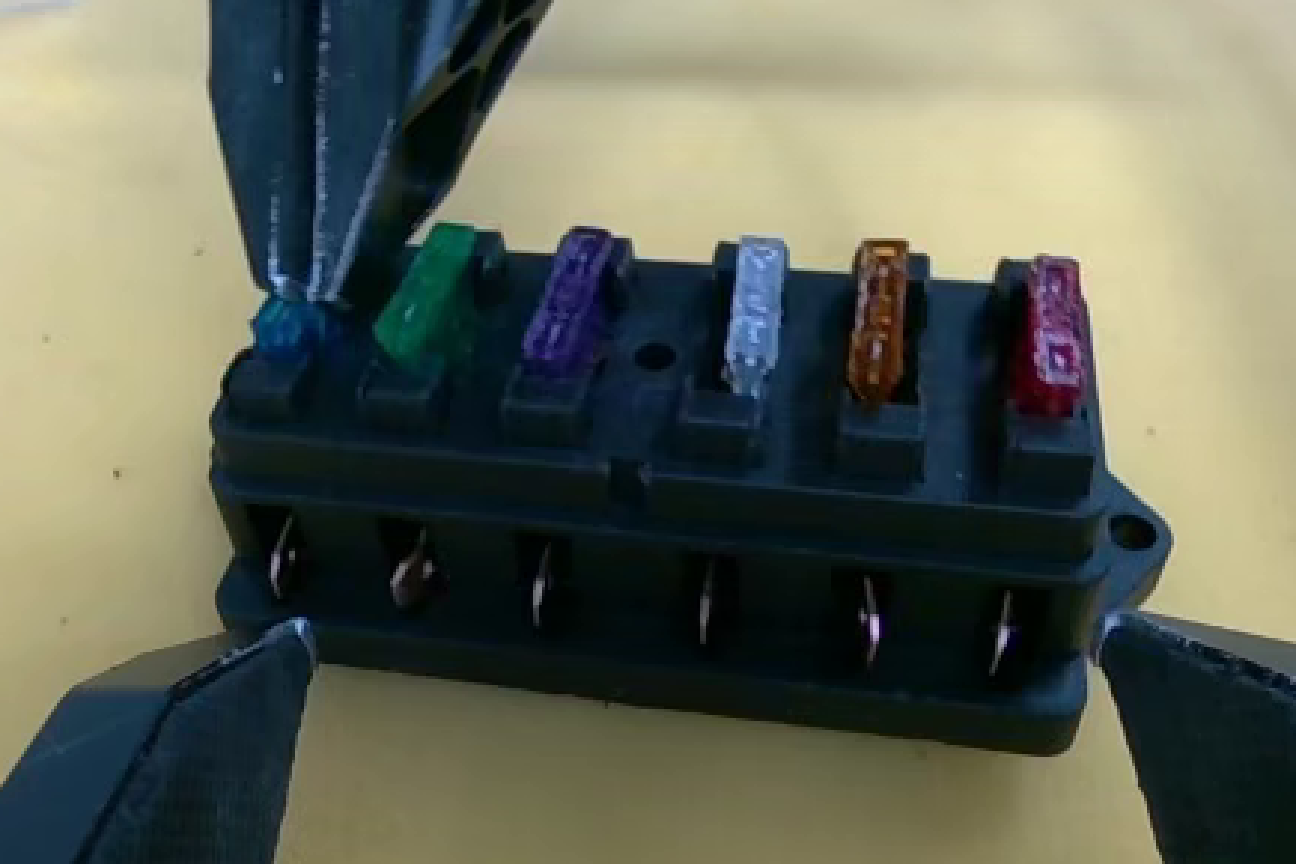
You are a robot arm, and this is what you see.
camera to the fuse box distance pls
4.6 inches.
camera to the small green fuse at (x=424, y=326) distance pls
4.6 inches.
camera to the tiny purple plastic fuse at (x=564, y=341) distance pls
4.6 inches.
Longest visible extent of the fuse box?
4.1 inches.
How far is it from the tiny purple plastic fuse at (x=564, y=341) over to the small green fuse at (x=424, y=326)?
0.6 inches.
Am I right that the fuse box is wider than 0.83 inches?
Yes.
